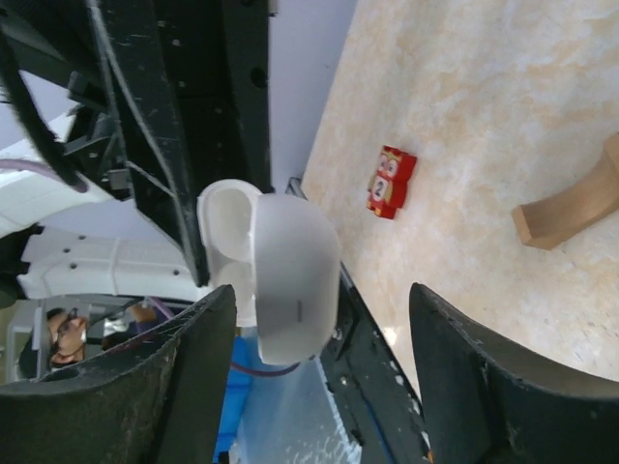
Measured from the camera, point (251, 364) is 0.723 m away.
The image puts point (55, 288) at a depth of 0.438 m.
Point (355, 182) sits 0.543 m from the camera.
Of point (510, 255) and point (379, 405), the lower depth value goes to point (510, 255).
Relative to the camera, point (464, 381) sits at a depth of 0.087 m.
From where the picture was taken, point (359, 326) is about 0.467 m away.
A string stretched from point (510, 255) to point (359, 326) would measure 0.221 m.
